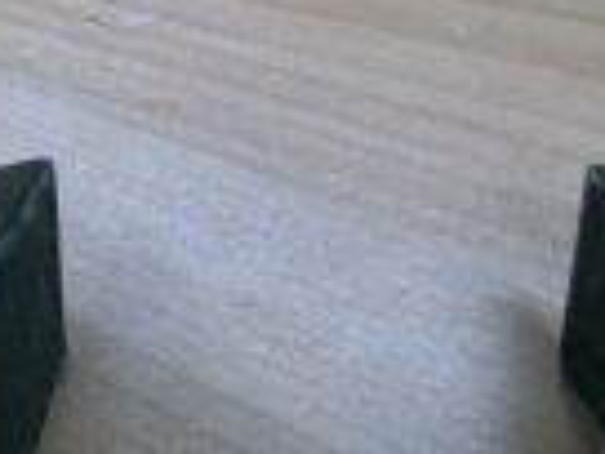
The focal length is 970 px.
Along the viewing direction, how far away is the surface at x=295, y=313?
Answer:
10.9 cm.
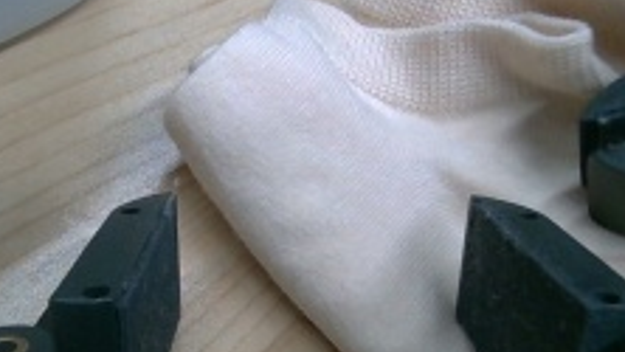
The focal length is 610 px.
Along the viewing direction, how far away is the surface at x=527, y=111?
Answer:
12.0 cm.
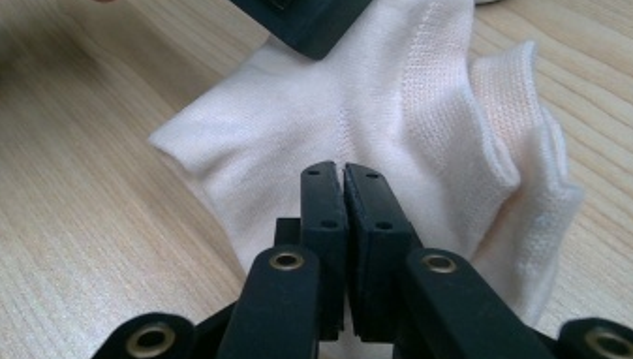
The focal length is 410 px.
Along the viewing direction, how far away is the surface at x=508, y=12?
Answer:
16.3 cm.
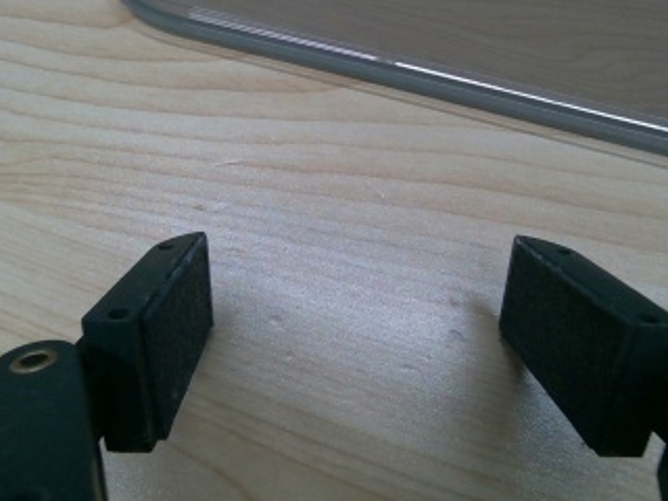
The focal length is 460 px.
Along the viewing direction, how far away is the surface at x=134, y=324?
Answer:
6.2 cm.
